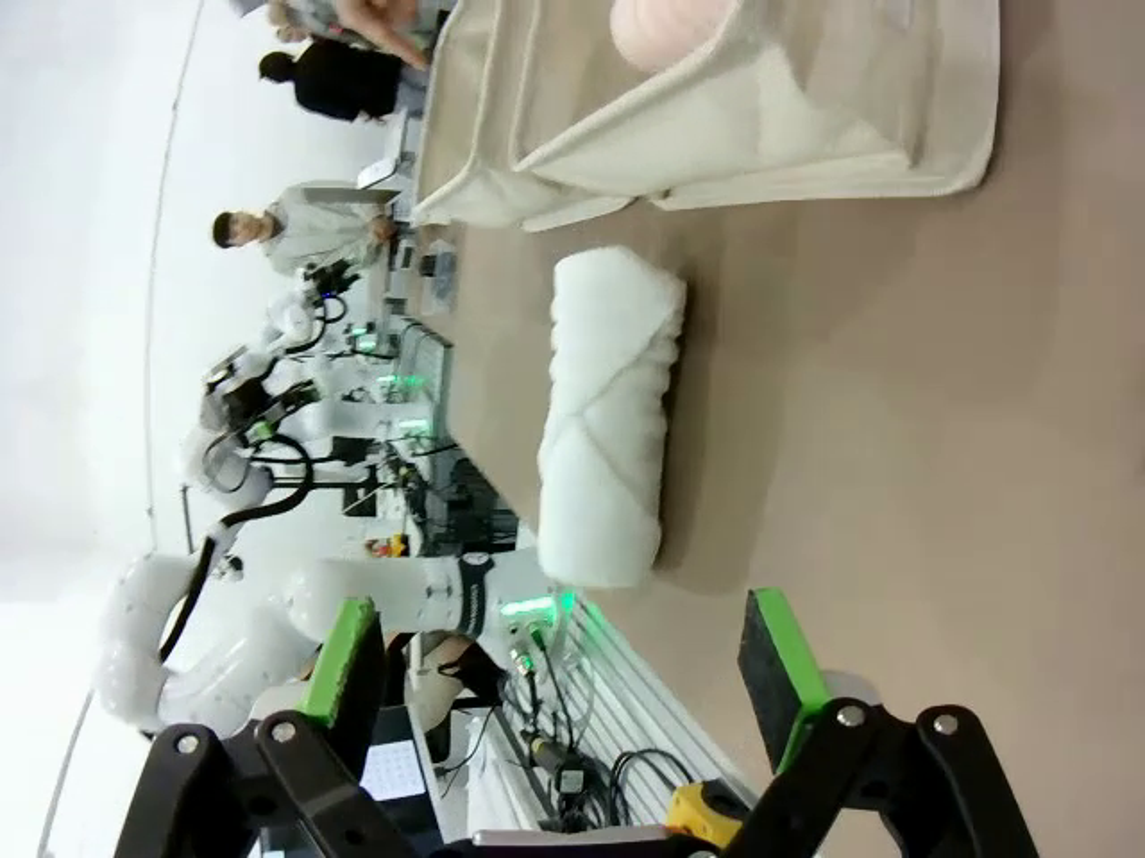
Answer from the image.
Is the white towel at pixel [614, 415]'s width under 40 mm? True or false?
False
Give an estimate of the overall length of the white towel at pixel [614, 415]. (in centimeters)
21.5 cm
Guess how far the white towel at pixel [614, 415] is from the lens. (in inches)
15.2 in
